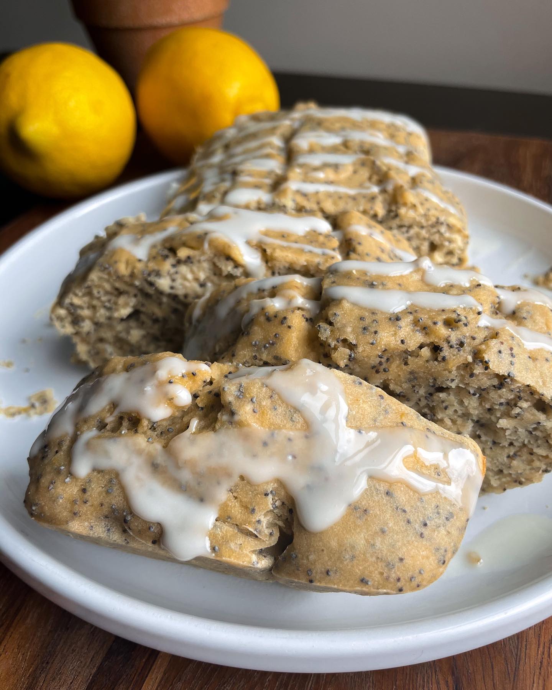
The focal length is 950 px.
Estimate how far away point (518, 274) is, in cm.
38.6
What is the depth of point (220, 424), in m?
0.240
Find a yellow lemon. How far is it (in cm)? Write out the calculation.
Pixel: (199, 87)
Edges: (140, 118), (260, 57)
Span in the image = √((260 - 140)² + (118 - 57)²) = 135 px
Real span ≈ 6.0 cm
Distance from the camera = focal length × real span / span in the image = 950 × 6.0 / 135 = 42.2 cm
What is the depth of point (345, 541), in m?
0.234
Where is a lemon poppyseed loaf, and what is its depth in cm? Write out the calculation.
Pixel: (256, 474)
Edges: (35, 443), (473, 505)
Span in the image = √((473 - 35)² + (505 - 443)²) = 442 px
Real span ≈ 11.1 cm
Distance from the camera = focal length × real span / span in the image = 950 × 11.1 / 442 = 23.9 cm
